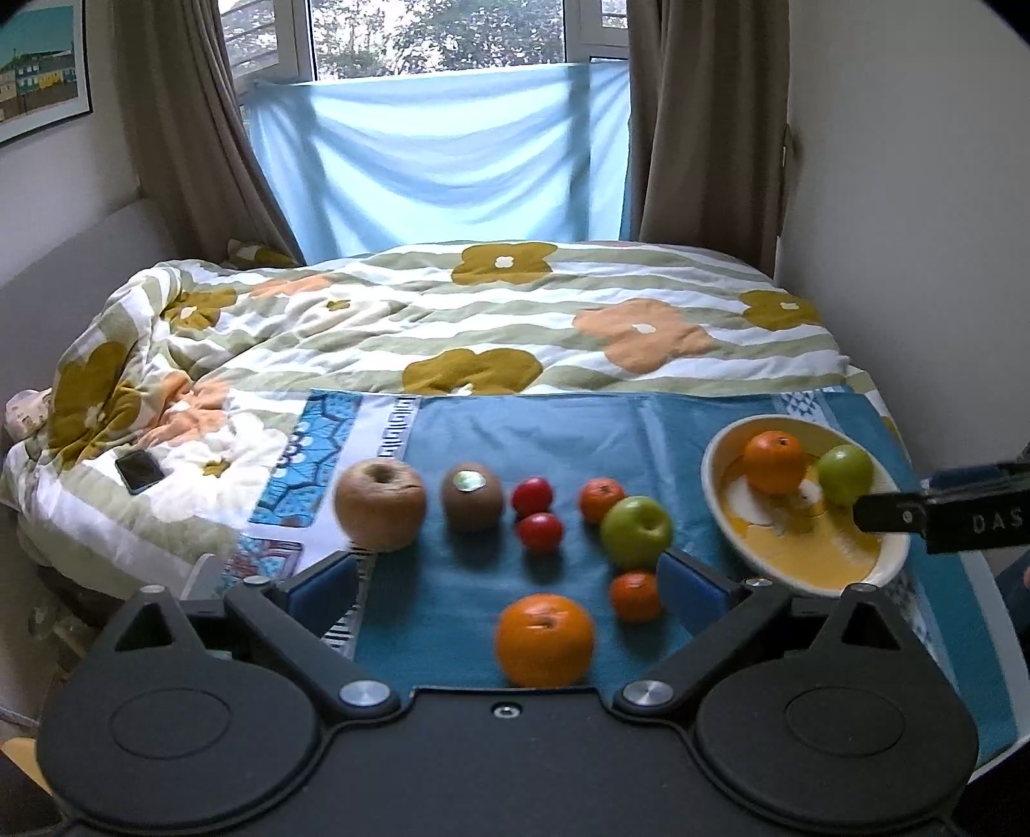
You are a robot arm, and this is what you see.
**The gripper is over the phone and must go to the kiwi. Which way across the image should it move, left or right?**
right

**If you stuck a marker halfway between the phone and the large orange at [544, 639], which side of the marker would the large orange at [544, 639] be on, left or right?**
right

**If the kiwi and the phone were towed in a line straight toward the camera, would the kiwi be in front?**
yes

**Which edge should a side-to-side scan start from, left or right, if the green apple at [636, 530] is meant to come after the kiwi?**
left

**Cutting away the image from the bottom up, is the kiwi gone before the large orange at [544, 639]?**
no

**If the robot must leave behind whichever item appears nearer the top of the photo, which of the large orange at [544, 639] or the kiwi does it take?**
the large orange

